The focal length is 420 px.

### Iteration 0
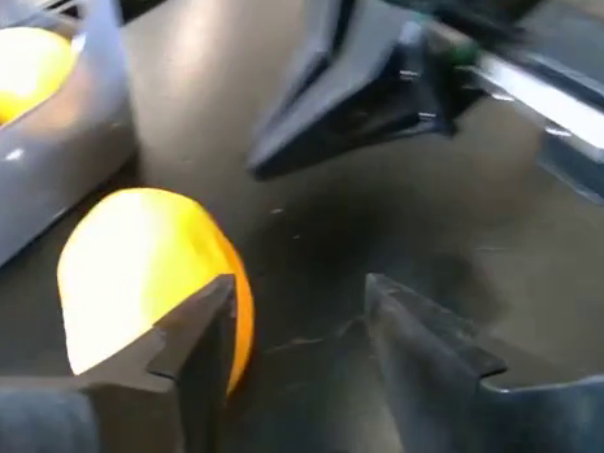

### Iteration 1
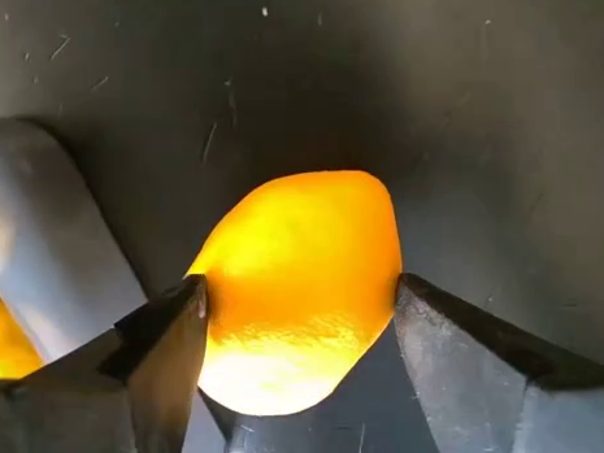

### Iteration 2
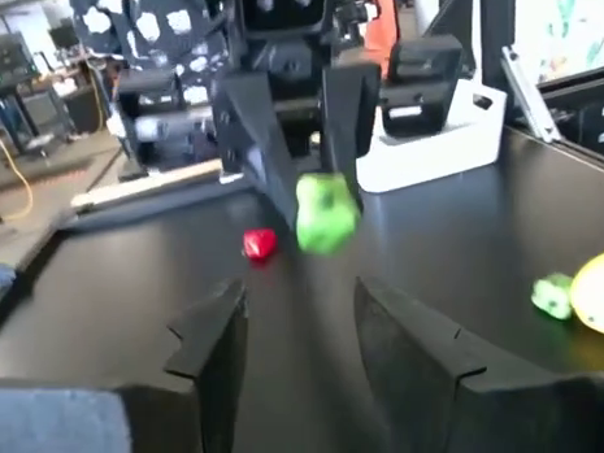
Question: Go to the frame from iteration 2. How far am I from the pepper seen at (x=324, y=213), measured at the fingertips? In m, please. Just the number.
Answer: 0.05

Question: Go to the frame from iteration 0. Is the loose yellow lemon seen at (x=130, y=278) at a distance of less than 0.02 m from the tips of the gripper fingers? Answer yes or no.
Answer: no

